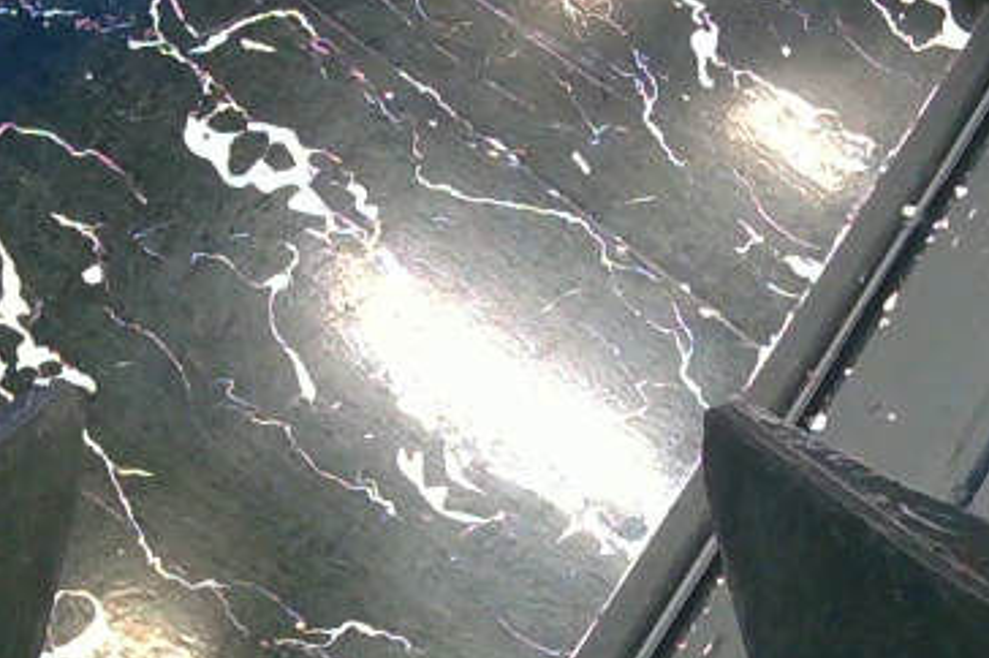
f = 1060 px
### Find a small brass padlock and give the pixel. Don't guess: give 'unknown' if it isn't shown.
unknown

